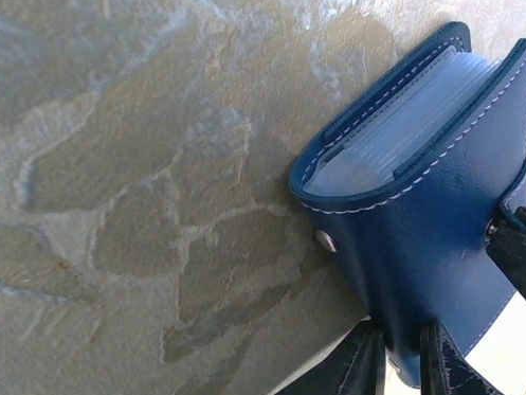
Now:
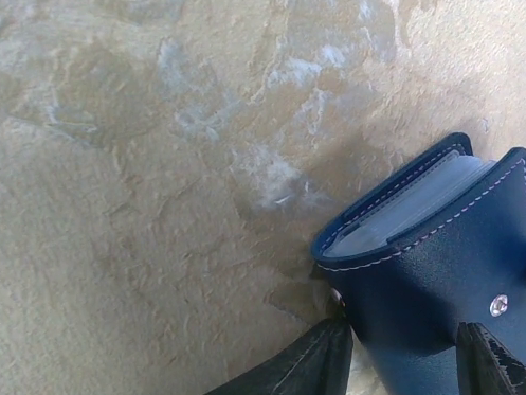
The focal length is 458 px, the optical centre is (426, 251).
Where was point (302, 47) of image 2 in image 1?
out of view
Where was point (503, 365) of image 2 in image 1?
on the gripper
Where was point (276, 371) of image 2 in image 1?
on the gripper
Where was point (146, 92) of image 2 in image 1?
out of view
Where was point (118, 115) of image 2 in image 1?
out of view
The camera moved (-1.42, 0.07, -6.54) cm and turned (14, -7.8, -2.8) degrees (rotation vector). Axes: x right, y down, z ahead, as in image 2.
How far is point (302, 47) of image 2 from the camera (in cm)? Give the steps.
In image 1: out of view, so can't triangulate
Estimated depth: about 11.6 cm
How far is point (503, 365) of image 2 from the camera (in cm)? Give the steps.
In image 1: it moves with the camera, so can't triangulate
Estimated depth: about 9.9 cm
